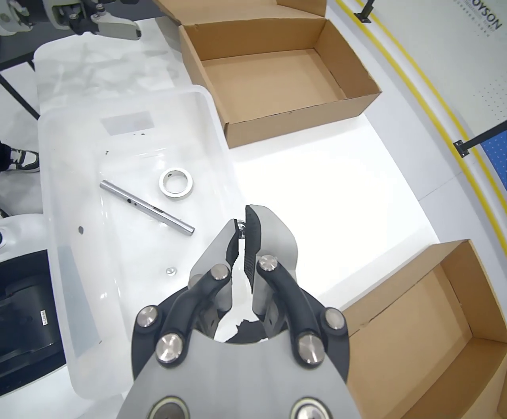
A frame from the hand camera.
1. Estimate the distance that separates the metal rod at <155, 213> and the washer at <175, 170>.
7.2cm or so.
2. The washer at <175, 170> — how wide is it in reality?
About 5.0cm, judging by the image.
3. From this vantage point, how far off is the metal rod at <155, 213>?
Its depth is about 28.5cm.
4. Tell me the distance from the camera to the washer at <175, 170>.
It's about 30.0cm away.
